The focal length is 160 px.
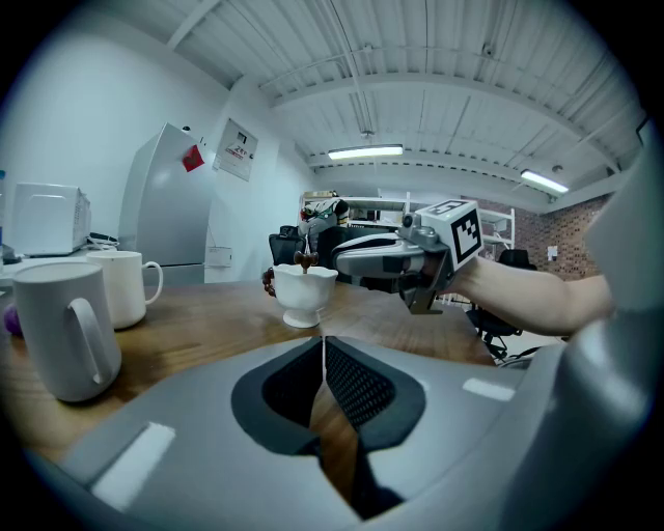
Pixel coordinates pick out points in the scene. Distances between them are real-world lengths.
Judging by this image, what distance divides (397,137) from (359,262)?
281.9 centimetres

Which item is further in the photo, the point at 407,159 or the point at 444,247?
the point at 407,159

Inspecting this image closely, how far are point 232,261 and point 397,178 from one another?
2954mm

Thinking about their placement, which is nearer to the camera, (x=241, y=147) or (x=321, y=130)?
(x=241, y=147)

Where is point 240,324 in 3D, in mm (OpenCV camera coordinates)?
(-164, 108, 248)

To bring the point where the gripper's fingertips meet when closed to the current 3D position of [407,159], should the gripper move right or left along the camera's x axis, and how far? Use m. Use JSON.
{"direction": "right", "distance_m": 1.304}

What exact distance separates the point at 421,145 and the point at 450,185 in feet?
2.87

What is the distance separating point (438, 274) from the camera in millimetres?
157

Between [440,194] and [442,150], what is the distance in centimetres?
76.4

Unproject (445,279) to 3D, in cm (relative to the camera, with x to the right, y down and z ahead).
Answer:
(13.3, 1.8, 15.9)

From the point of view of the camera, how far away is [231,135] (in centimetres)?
115.6

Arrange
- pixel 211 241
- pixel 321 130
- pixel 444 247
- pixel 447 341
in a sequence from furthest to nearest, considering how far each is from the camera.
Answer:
1. pixel 321 130
2. pixel 211 241
3. pixel 447 341
4. pixel 444 247

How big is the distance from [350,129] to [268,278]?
267.9 cm

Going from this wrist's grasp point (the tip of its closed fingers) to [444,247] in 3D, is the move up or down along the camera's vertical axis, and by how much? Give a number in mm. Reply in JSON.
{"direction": "up", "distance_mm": 72}

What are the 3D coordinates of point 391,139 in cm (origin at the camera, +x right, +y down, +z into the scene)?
(94.8, -197.5, 199.7)

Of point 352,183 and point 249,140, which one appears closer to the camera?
point 249,140

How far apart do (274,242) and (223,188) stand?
0.76 meters

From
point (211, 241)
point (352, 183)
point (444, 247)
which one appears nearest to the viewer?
point (444, 247)

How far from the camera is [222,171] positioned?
121.0 cm

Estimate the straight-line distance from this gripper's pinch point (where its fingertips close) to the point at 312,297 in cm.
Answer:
14.6

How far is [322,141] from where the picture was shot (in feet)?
7.49

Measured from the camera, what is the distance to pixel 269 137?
5.436 ft

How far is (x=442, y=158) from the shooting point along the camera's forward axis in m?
2.05

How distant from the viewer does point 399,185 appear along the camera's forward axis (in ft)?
8.45

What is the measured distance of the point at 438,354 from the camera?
0.20m

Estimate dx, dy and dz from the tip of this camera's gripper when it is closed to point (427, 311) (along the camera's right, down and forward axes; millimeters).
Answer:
(134, 16, 94)

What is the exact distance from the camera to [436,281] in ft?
0.53
